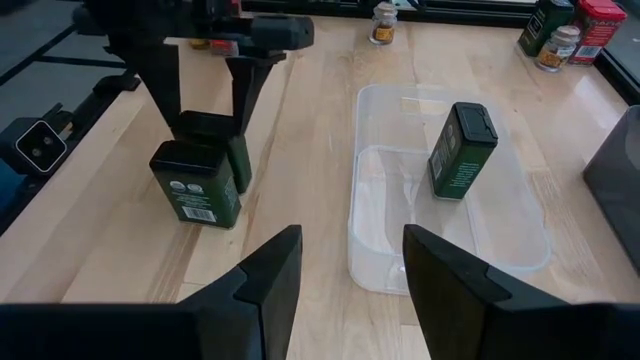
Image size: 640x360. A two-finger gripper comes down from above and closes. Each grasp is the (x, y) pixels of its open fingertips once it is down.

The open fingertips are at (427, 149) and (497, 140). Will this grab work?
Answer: Yes

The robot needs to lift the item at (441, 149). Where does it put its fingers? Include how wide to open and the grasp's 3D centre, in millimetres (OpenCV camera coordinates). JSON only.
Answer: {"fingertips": [[423, 145], [502, 146]], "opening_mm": 78, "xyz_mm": [138, -34, 314]}

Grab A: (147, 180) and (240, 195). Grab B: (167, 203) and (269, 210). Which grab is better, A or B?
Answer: A

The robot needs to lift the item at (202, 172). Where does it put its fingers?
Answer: [[152, 177], [242, 181]]

